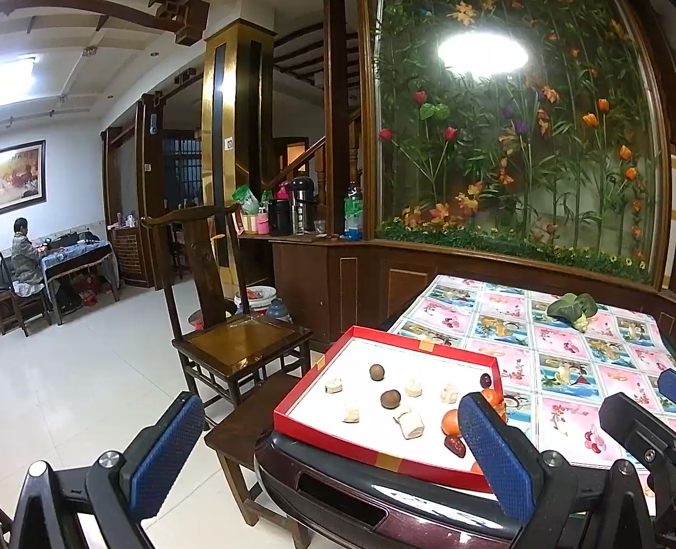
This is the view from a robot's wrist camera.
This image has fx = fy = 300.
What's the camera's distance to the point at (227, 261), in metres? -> The camera is 2.250m from the point at (227, 261).
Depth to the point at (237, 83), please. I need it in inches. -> 73.7in or so.
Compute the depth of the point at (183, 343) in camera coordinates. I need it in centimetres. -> That's 104.6cm.
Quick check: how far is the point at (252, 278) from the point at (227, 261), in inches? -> They're about 9.6in apart.
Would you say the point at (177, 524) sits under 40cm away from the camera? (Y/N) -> N
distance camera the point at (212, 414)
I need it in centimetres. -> Estimated at 119.9cm.
